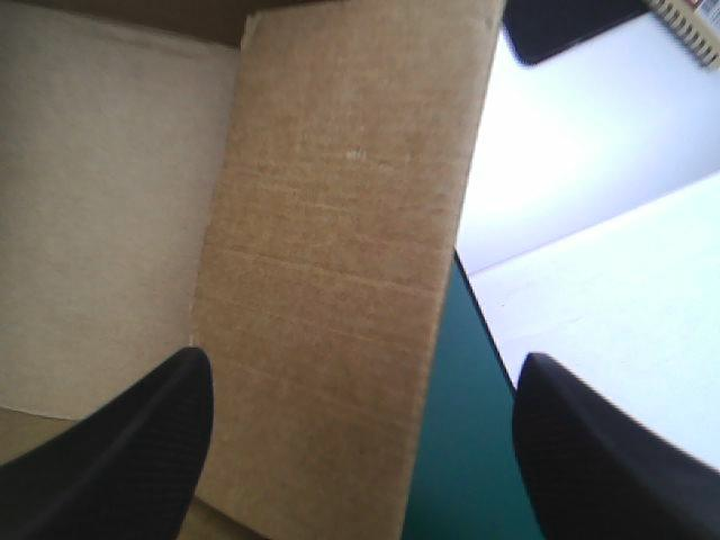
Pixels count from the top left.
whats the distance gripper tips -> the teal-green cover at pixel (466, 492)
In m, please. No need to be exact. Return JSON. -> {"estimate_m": 0.19}
